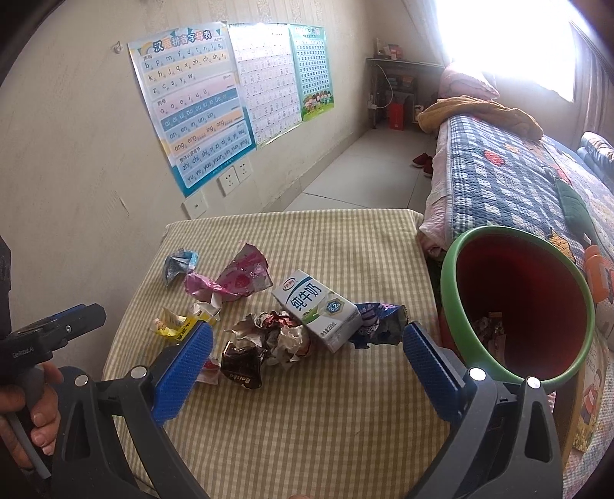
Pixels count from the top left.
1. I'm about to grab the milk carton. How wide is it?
5.1 cm.
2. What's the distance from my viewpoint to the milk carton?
25.4 cm.
